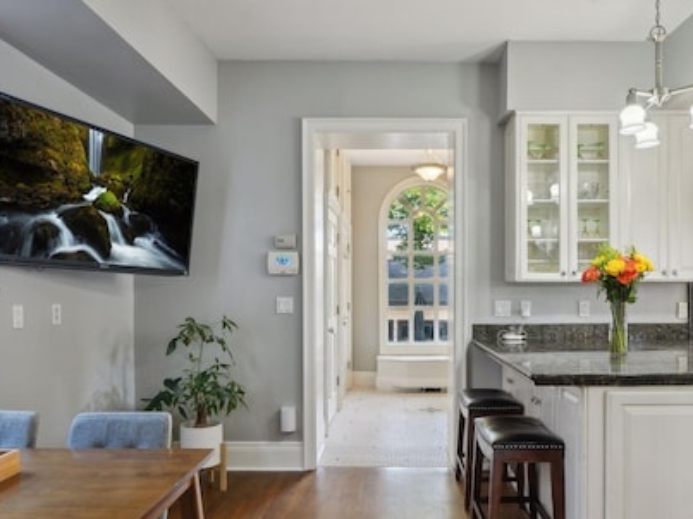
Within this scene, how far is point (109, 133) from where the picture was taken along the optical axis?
2.93m

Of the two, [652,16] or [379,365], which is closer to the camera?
[652,16]

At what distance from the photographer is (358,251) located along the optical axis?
7247mm

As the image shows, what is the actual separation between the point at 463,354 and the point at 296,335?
1.12 m

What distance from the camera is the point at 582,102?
3.39m

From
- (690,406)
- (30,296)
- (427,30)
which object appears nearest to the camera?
(690,406)

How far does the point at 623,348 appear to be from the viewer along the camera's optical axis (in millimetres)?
2529

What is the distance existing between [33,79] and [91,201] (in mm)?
612

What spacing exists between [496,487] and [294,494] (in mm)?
1480

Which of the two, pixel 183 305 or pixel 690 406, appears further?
pixel 183 305

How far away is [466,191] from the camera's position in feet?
11.9

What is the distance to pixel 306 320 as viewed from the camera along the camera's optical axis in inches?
145

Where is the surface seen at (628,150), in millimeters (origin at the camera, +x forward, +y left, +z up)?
(3312, -1756, 677)

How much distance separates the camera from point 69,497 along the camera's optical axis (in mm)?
1387

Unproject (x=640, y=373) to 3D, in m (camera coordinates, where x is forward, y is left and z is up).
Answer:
(1.98, -1.11, -0.43)

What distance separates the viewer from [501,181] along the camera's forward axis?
3661 millimetres

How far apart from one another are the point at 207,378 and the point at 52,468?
1849 mm

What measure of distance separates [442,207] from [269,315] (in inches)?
161

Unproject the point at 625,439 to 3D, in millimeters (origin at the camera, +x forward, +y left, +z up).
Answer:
(1982, -1062, -684)

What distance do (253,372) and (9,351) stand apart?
1.47m

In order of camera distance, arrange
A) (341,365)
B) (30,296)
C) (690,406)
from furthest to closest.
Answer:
(341,365), (30,296), (690,406)

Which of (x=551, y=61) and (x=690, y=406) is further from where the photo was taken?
(x=551, y=61)

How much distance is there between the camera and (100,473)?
5.14 ft
